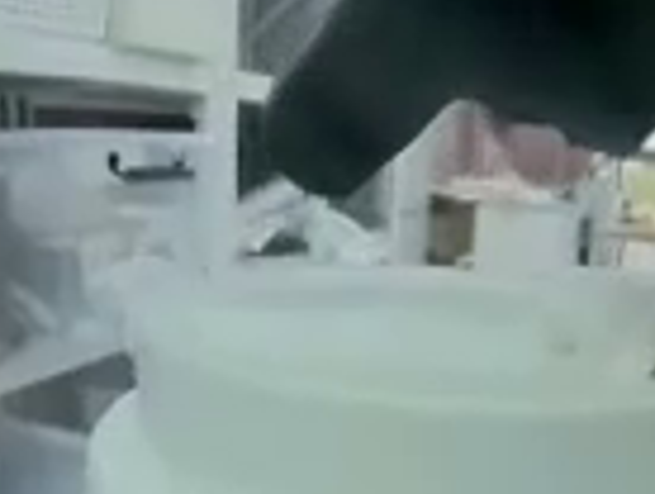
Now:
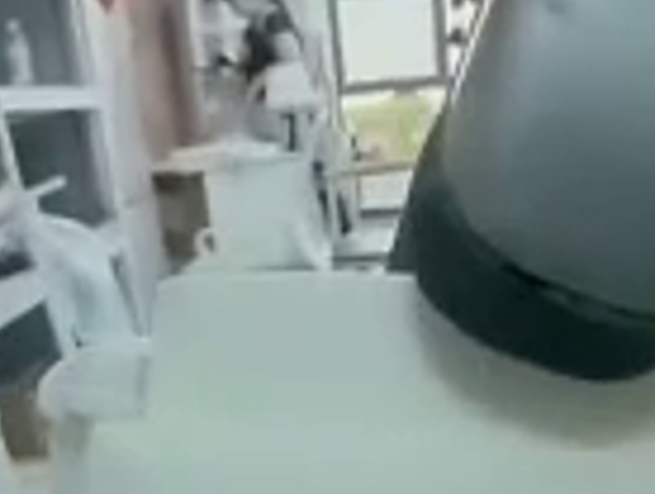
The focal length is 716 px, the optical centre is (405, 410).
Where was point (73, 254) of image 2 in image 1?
[344, 249]
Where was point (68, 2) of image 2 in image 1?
hidden
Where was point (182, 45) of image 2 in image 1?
hidden
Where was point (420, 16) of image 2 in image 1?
out of view
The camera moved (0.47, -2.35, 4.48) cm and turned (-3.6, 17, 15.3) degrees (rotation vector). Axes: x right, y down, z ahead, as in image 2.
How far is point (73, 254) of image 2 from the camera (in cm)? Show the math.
In image 1: (344, 249)
Lens distortion: too large to triangulate
Depth ≈ 159.3 cm
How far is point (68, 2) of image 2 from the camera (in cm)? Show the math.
In image 1: hidden, so can't triangulate
Depth ≈ 175.8 cm
